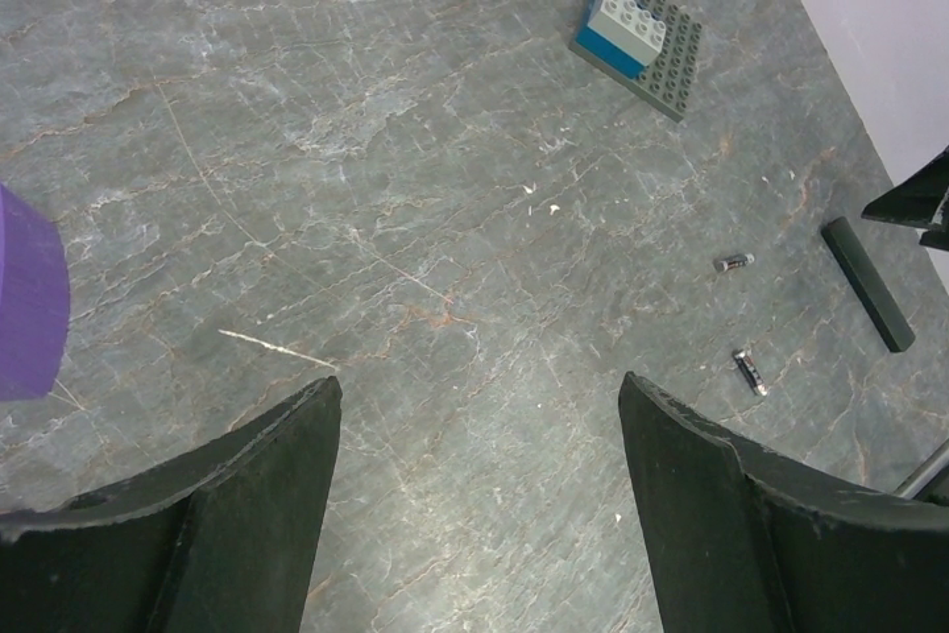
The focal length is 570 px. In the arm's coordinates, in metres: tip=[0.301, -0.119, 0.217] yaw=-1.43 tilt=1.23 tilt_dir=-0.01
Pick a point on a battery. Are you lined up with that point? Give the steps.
Battery: at (741, 355)
Where the gripper would land if it went straight down: (343, 456)
Gap right in the picture ≈ 0.329 m
Gap up in the picture ≈ 0.094 m
Picture right, in the arm's axes = (cos(yaw), sin(yaw)) = (cos(-1.43), sin(-1.43)) = (0.140, -0.990)
Picture up, in the arm's axes = (-sin(yaw), cos(yaw)) = (0.990, 0.140)
Move = gap right · picture right + gap up · picture up = 0.329 · (0.140, -0.990) + 0.094 · (0.990, 0.140) = (0.139, -0.313) m
Target = tip + move = (0.301, -0.119) + (0.139, -0.313) = (0.440, -0.432) m
Distance to move = √(0.139² + (-0.313)²) = 0.342 m
Lined up (within 0.02 m)? 0.342 ≥ 0.02, so no
